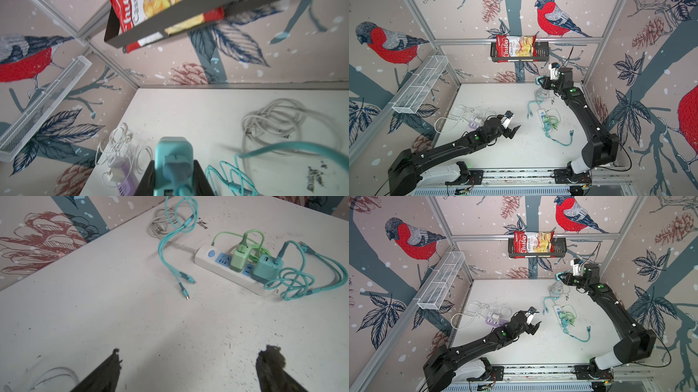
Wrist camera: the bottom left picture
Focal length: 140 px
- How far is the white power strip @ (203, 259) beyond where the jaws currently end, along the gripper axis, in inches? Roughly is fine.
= 10
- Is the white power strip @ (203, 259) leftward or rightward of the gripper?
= right
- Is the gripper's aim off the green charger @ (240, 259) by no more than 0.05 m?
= nope
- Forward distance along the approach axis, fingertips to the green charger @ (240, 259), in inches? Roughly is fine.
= 8
